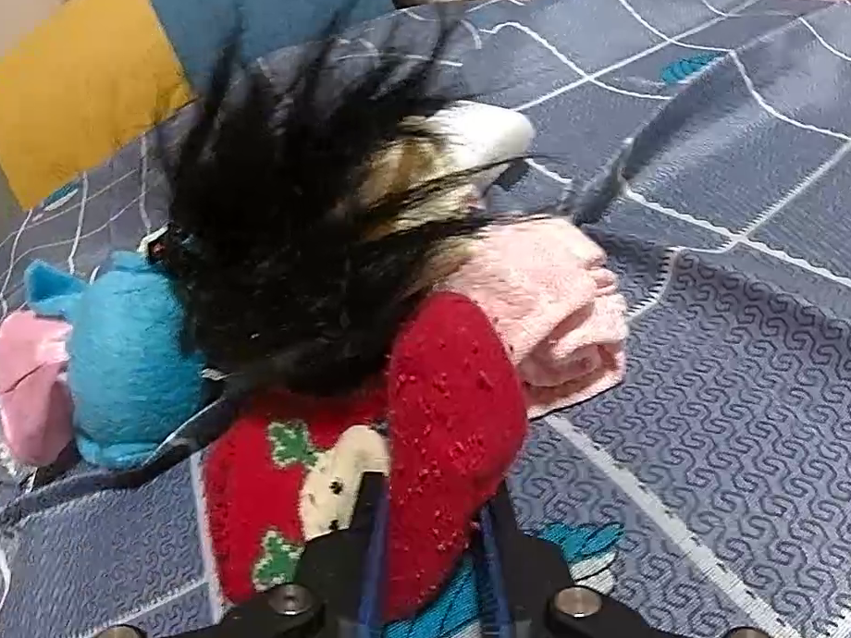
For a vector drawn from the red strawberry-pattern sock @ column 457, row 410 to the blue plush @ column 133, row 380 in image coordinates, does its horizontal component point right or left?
left
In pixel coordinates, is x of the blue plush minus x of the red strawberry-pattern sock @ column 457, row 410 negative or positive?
negative
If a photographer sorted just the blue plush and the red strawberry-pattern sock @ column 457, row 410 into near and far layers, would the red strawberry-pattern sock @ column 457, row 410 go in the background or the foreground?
the foreground
